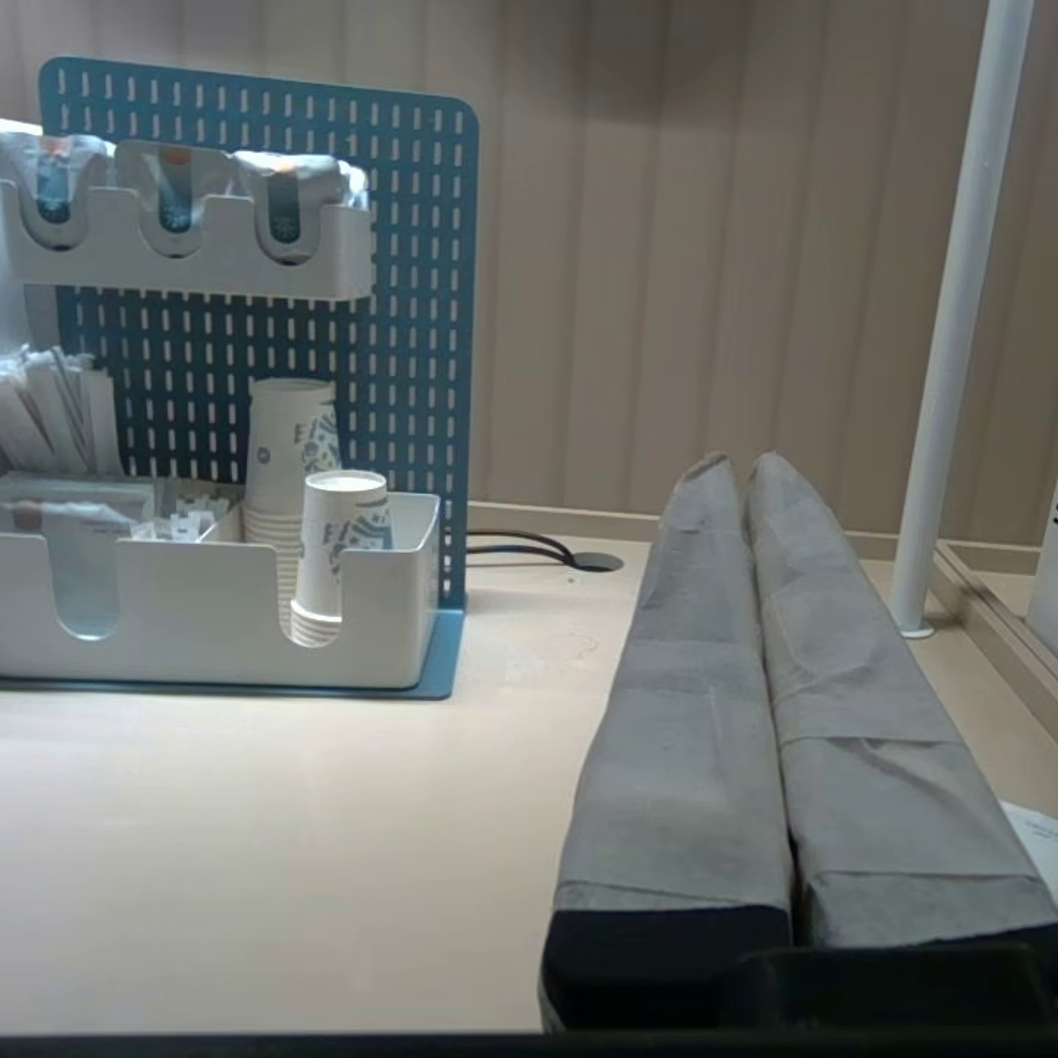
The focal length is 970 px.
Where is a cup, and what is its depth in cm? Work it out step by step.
Position in the image: (347, 501)
Endpoints: (301, 539), (389, 548)
Size in the image = √((389 - 301)² + (548 - 539)²) = 88 px
Physical size ≈ 5.5 cm
Depth = focal length × physical size / size in the image = 970 × 5.5 / 88 = 60.6 cm
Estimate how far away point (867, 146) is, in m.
0.925
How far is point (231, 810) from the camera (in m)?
0.516
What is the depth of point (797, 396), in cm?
100.3
